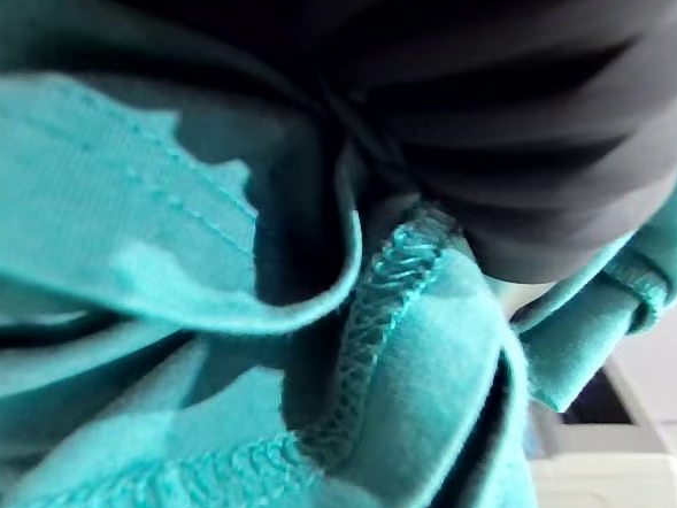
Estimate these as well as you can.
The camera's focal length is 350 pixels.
> What distance separates pixel (20, 133) from the camera? I need it in millimeters.
70 mm
> Need depth of pixel (508, 185) from the camera. I need it in millimeters.
71 mm
> Find the distance between pixel (43, 163) and the camera. I need it in millimeters.
71 mm
> Estimate depth: pixel (384, 503). I need it in millimeters.
70 mm
> What's the camera depth reading for pixel (60, 486)? I need it in millimeters.
61 mm
> What is the distance between the camera and pixel (408, 128)? I need it in millimeters.
73 mm
> what's the real distance pixel (408, 128) to pixel (508, 185)
I need it in millimeters.
23 mm
> Can you estimate how far pixel (91, 205) is from pixel (384, 503)? I need it in millimeters.
86 mm
